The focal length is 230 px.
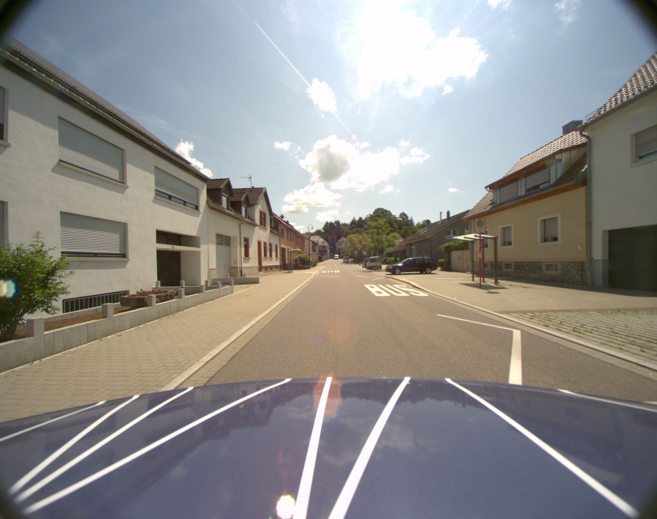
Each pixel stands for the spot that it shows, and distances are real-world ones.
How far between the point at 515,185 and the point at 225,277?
2137 cm

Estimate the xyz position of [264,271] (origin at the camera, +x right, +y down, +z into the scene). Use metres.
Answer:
(-7.03, 0.97, 24.84)

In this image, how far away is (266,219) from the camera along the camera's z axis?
26152mm

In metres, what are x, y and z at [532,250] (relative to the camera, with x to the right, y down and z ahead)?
(12.00, -0.69, 13.66)

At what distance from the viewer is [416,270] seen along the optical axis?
19987 millimetres

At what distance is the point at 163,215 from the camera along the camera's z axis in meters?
10.9

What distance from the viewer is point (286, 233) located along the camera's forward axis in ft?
117

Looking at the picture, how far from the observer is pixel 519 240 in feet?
47.8

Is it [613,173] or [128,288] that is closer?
[128,288]

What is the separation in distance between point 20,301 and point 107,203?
541cm

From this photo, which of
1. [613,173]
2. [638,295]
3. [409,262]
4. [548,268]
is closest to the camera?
[638,295]

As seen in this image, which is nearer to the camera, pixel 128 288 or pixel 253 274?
pixel 128 288

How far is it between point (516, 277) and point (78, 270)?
1908 cm

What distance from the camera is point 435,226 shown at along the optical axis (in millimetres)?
34063

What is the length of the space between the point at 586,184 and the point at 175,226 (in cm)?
1982

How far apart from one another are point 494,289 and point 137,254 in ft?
47.5

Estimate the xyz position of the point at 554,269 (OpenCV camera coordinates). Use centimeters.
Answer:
(1210, 38, 1244)

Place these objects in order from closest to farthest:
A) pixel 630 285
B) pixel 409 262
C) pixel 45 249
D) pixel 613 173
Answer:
pixel 45 249, pixel 630 285, pixel 613 173, pixel 409 262

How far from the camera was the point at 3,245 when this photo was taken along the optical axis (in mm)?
5756

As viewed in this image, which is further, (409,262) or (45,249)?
(409,262)

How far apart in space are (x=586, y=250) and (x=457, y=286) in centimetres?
655

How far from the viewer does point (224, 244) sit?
17.6m

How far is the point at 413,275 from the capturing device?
15.1m
